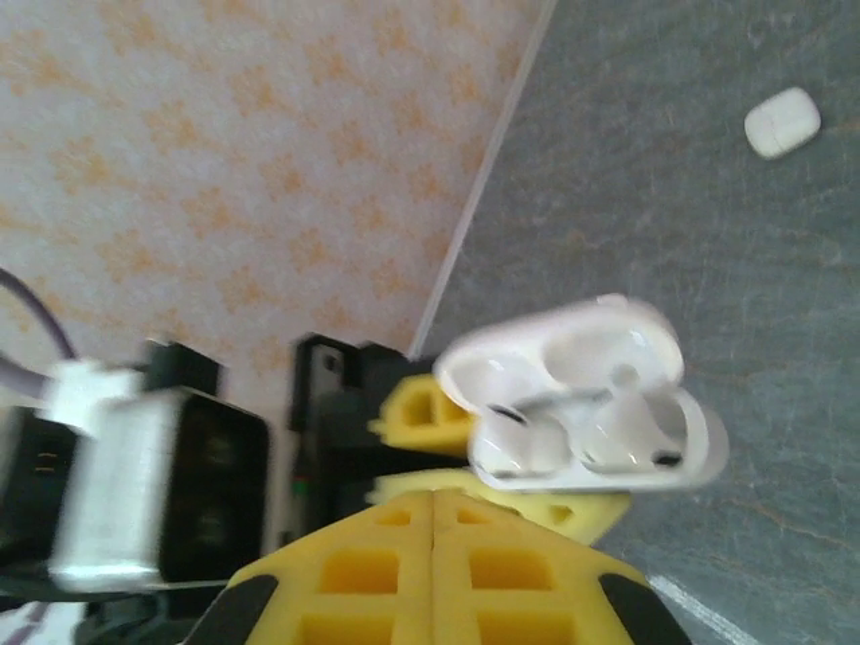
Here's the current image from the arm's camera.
**Edge to edge, how wide is the charging case? No need to be exact. Reply in plain English.**
Best guess: 0.05 m.

**What's the depth of the charging case in this frame? No need to be exact. Reply in plain English.**
The depth is 0.12 m.

